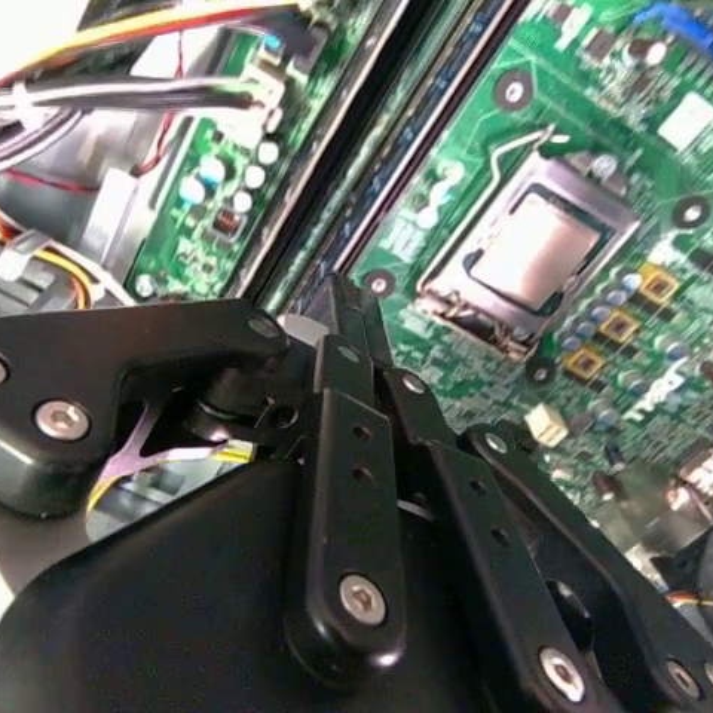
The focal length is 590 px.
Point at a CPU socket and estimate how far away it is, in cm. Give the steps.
Position in the image: (505, 275)
Opposite edges: (459, 329), (591, 180)
Size in pixels = sqrt((591 - 459)**2 + (329 - 180)**2) = 199 px
Physical size ~ 6.6 cm
Depth = focal length * physical size / size in pixels = 590 * 6.6 / 199 = 19.6 cm
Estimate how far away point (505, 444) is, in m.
0.125
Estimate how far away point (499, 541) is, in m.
0.087
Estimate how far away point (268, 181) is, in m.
0.187
